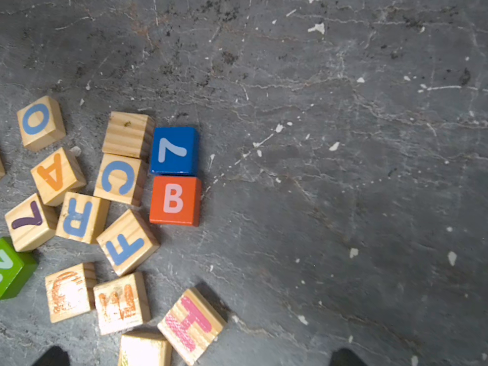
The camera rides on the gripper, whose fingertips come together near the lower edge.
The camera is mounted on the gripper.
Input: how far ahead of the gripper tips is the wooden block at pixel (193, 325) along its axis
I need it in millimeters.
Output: Depth-wise, along the approach, the wooden block at pixel (193, 325) lies in front of the fingers by 76 millimeters.
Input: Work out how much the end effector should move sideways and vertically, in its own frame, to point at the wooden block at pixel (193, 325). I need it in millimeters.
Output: To center the wooden block at pixel (193, 325) on the tool axis, the gripper moves 8 millimeters to the left and 76 millimeters down.
